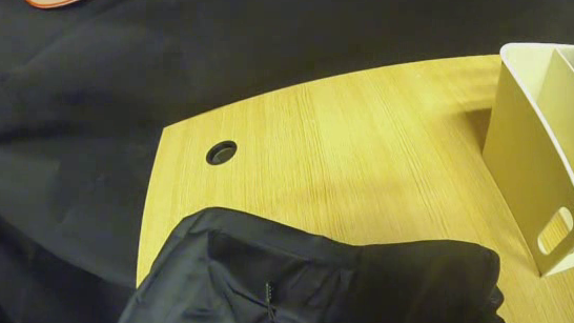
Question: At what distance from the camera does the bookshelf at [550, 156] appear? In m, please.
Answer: About 0.237 m from the camera.

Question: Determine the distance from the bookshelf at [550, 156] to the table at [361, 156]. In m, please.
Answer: I get 0.276 m.

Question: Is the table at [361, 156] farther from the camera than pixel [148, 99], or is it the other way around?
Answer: Pixel [148, 99].

